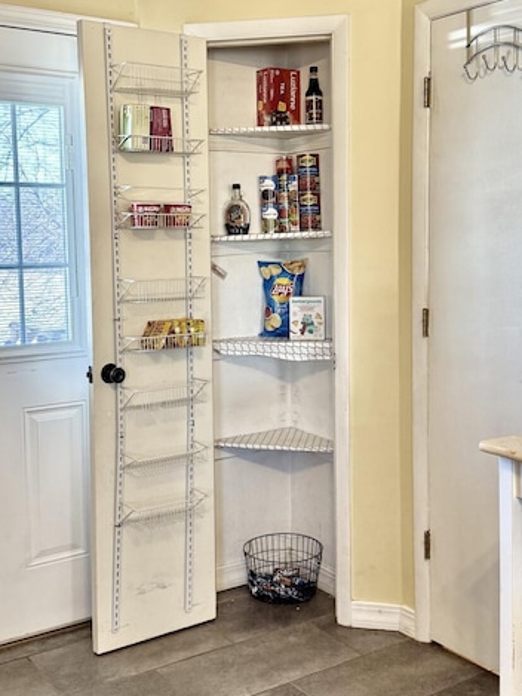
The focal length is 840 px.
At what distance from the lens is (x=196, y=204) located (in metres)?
2.95

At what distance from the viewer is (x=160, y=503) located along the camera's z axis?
2982 millimetres

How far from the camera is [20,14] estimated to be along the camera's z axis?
2.77 meters

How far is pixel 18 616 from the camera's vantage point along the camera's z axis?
9.83ft

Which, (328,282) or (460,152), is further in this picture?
(328,282)

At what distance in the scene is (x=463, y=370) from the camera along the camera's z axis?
2728 mm

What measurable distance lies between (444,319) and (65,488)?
1.46 meters

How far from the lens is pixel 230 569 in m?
3.44

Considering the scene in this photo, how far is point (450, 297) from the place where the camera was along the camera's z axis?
275cm

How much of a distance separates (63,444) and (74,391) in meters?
0.19

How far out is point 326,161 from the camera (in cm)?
322

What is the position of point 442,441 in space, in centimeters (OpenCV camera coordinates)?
(60, 31, 283)

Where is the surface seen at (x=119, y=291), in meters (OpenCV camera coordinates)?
(-0.47, -0.19, 2.82)

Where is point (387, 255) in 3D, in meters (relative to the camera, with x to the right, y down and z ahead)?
(0.44, -0.32, 2.93)

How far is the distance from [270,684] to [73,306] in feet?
4.65

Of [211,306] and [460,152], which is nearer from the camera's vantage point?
[460,152]

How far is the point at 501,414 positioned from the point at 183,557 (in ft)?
4.02

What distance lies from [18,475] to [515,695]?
1762mm

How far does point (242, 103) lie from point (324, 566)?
1873 millimetres

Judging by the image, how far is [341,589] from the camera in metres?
3.11
